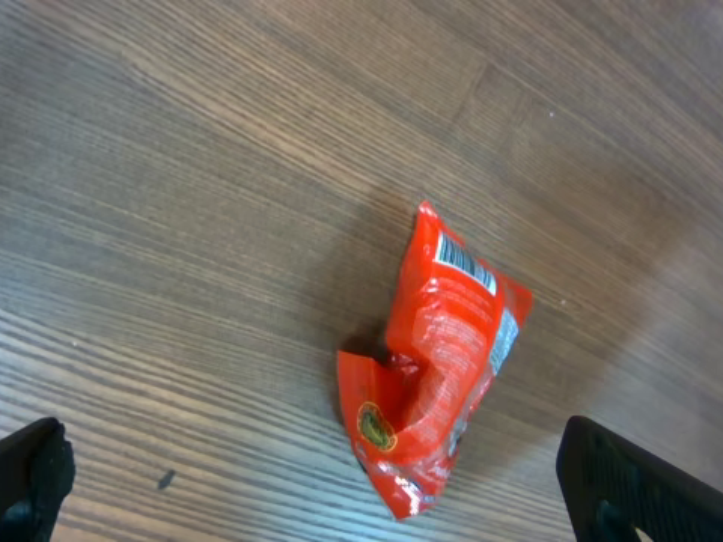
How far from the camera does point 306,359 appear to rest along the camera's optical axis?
0.28 metres

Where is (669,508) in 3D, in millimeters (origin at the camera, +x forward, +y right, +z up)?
(69, 41, -32)

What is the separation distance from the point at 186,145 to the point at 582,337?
28.3 centimetres

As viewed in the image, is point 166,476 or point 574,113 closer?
point 166,476

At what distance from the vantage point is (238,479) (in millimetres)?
278

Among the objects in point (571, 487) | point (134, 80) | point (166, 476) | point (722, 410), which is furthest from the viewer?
point (722, 410)

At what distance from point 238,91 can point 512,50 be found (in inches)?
6.05

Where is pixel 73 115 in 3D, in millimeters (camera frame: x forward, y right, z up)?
(205, -128, 69)

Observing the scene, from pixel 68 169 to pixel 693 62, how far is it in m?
0.37

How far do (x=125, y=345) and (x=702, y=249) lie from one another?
1.273 ft

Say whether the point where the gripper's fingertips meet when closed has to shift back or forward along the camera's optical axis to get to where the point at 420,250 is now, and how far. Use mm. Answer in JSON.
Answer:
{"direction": "forward", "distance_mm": 159}

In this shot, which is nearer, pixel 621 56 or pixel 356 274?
pixel 356 274

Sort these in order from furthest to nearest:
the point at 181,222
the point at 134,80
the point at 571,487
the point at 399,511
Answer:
the point at 399,511 > the point at 181,222 > the point at 134,80 > the point at 571,487

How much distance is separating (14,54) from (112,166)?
58 millimetres

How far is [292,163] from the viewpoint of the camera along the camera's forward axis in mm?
246

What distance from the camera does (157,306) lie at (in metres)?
0.24

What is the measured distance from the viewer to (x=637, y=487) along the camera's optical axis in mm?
76

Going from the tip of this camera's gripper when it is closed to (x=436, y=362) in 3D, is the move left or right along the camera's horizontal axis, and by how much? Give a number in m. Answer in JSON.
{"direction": "right", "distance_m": 0.046}

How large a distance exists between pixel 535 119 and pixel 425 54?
0.08 metres

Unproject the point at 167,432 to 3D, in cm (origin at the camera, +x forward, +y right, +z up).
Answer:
(25.6, -10.5, -8.8)

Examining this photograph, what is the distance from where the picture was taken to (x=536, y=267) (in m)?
0.32

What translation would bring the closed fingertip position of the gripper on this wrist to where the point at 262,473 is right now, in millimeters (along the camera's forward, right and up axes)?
(188, -49, -85)

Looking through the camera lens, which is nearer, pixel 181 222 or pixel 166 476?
pixel 181 222

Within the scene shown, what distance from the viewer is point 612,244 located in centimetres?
33.7

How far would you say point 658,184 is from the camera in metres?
0.34

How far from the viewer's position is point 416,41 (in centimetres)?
25.5

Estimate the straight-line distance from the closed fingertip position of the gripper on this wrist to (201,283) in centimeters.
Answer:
16.8
